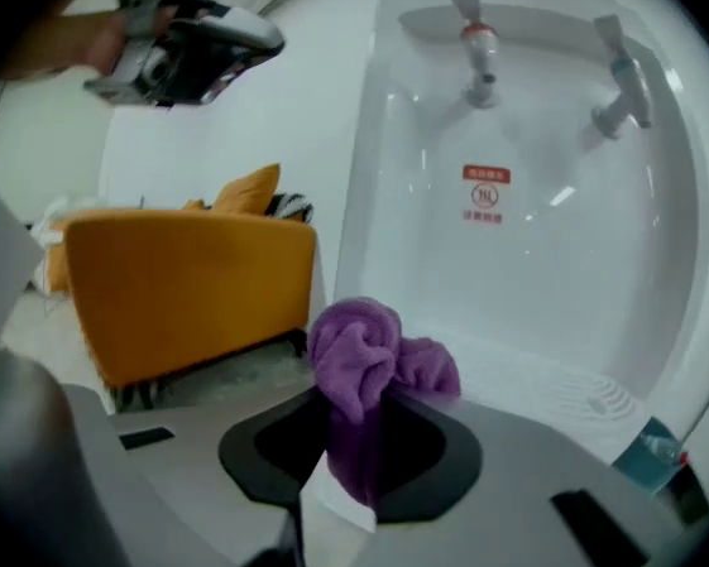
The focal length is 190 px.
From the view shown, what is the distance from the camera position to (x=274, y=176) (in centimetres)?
61.3

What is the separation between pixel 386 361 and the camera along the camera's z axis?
8.2 cm

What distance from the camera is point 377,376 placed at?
7.9 cm

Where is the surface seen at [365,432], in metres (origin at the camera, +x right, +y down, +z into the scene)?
(0.005, 0.069, 0.075)

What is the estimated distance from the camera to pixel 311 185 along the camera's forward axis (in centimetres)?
65.3

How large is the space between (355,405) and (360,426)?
0.012 metres

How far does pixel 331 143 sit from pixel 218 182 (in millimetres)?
1021

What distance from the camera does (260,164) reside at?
2.729 feet

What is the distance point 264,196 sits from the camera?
2.035 ft

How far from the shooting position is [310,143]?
0.641 m

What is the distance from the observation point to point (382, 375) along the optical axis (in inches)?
3.12

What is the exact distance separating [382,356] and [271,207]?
0.771 meters

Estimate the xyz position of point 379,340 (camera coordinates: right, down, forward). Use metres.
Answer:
(0.012, 0.027, 0.087)

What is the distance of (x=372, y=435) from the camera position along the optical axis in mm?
76

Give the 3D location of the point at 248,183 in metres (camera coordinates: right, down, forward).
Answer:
(-0.383, -0.361, 0.599)

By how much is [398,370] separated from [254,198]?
71.3cm
